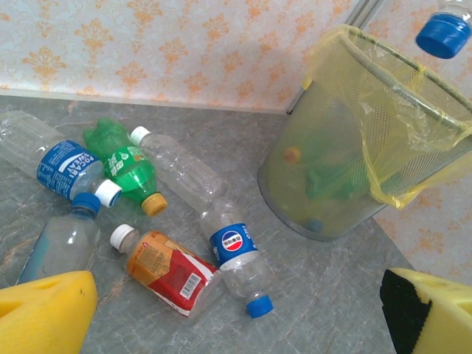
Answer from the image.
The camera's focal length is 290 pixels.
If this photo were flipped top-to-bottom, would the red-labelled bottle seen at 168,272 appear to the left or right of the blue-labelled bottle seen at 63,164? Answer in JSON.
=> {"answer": "right"}
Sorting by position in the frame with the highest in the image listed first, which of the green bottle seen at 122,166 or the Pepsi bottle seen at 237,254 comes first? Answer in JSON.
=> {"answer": "the green bottle"}
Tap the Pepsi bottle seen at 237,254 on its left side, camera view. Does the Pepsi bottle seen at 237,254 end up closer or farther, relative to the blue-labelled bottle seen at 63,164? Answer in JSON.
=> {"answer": "farther"}
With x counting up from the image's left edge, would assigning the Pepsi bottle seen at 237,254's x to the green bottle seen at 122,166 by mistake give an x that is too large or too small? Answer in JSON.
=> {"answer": "too large"}
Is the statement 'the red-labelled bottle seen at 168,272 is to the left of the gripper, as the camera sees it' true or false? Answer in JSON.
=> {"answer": "true"}
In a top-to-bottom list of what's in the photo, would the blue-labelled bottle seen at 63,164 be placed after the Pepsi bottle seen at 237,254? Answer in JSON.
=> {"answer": "no"}
